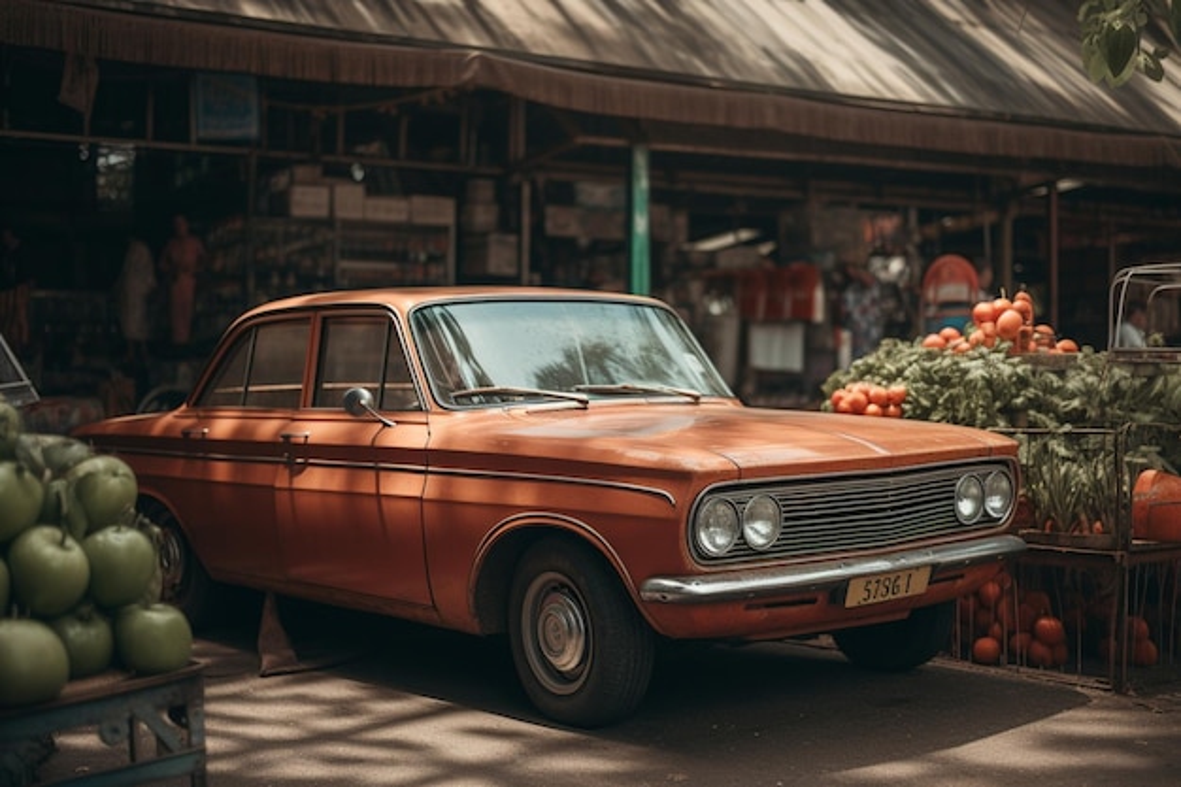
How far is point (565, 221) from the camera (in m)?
13.500
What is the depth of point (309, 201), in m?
12.430
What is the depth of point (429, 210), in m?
13.000
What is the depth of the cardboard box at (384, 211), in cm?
1281.2
